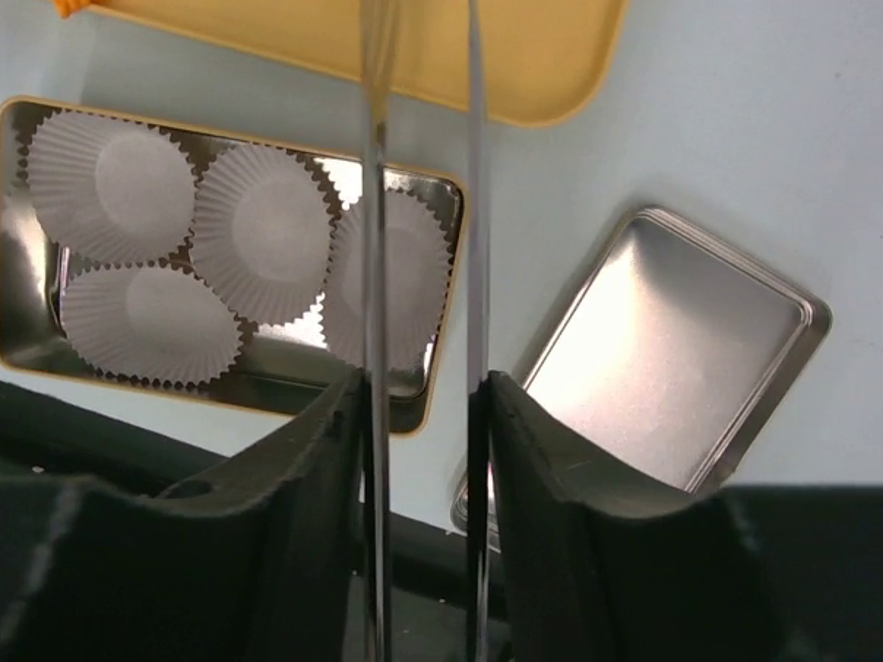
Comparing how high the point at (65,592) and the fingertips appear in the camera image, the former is lower.
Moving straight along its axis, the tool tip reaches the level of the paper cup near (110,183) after 5.3 in.
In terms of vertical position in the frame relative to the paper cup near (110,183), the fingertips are further down.
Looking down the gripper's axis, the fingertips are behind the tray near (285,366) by 3.0 in.
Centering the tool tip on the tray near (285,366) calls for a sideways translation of 2.7 in to the left.
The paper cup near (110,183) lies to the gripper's left.
